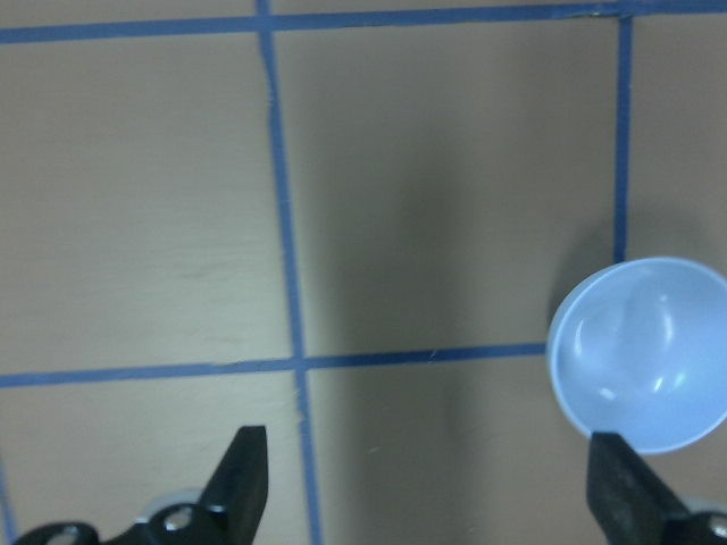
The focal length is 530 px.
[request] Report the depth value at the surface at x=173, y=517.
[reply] 10.4 centimetres
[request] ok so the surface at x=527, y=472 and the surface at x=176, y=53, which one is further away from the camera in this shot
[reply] The surface at x=527, y=472
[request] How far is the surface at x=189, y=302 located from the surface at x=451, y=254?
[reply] 19.7 centimetres
